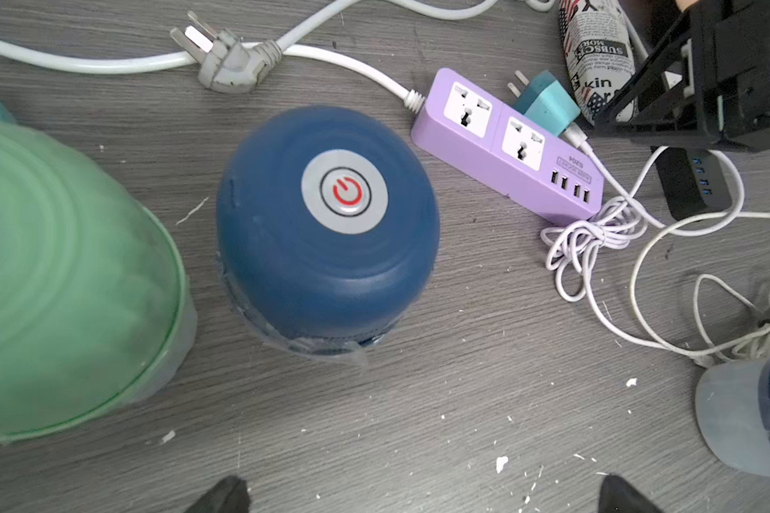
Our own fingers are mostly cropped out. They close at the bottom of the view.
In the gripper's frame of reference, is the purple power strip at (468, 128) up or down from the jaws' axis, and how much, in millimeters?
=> 68 mm up
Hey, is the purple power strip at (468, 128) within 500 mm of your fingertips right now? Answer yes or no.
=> yes
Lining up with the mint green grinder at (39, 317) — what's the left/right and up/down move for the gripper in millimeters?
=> 96 mm left, 41 mm up
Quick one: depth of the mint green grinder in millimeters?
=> 93 mm
